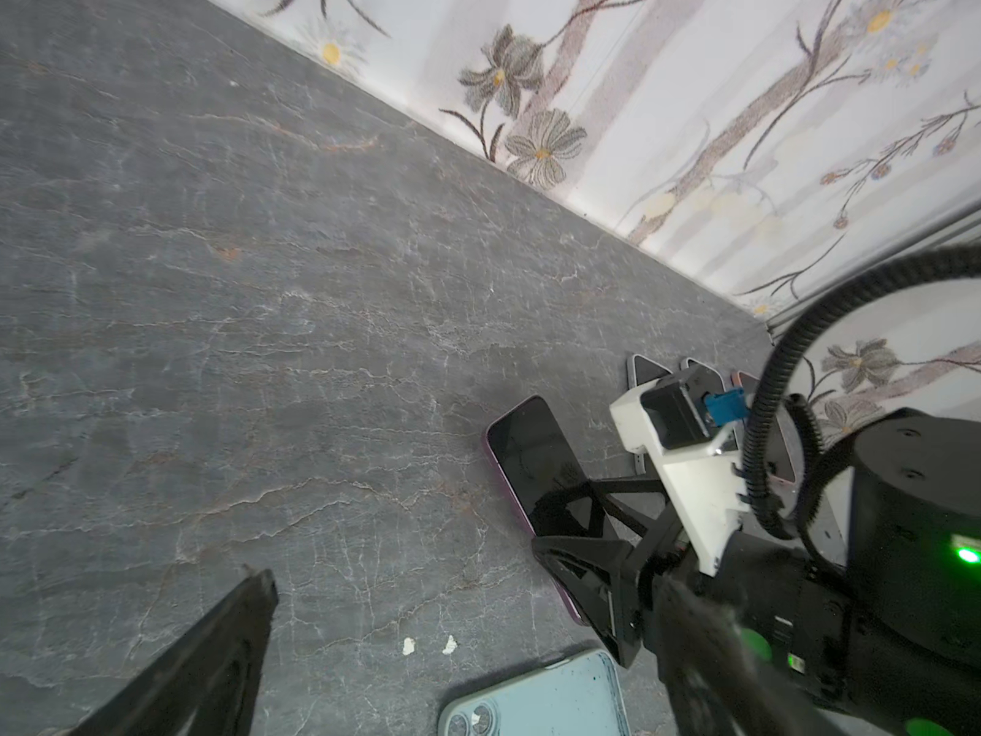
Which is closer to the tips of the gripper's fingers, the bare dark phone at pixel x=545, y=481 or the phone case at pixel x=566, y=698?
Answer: the bare dark phone
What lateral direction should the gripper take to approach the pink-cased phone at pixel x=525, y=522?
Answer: right
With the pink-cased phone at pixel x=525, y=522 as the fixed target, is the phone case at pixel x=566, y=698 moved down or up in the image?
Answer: up
